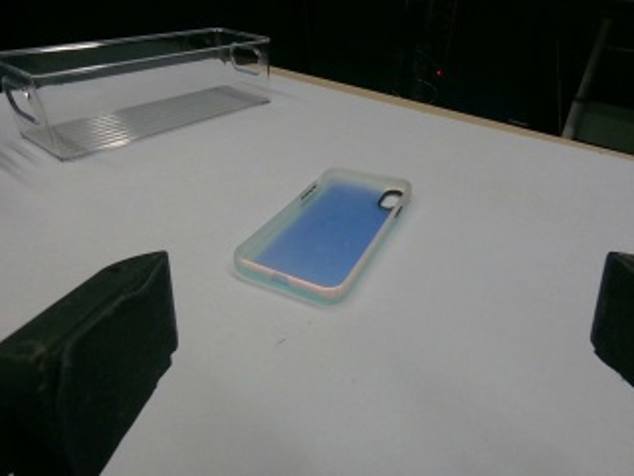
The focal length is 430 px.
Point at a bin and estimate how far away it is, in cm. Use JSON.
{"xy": [127, 84], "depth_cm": 39.2}
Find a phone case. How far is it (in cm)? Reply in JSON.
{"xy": [325, 237], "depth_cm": 29.2}
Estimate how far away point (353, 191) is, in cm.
34.7
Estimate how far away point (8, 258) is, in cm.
25.9
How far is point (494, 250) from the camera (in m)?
0.285
